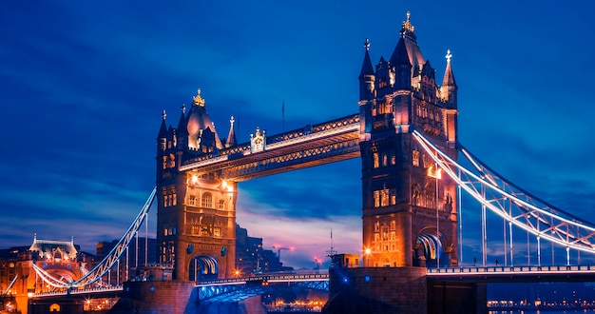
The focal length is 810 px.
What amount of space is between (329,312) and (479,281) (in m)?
14.8

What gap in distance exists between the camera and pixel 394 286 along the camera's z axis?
3081 inches

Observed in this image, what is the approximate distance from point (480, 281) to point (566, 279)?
27.8ft

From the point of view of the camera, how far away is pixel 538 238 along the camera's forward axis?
73.9 m

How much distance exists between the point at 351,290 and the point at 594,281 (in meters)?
23.0

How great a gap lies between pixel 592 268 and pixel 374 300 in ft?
68.6

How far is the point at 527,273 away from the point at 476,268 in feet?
17.5

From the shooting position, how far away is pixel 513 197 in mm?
77375

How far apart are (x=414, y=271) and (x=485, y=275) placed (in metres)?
7.51

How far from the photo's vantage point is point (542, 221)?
7612 centimetres

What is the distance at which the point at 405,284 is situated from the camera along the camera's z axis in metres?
78.3

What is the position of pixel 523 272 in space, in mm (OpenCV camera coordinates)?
(19705, 10081, 71062)

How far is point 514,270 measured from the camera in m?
72.1

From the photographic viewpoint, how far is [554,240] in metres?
72.9

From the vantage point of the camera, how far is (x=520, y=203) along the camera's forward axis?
76750 millimetres

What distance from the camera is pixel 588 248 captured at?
70250 mm

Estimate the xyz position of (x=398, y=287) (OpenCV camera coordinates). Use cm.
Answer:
(972, 1255, 7819)

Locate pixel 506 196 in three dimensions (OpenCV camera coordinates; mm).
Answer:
(19942, 3770, 77812)
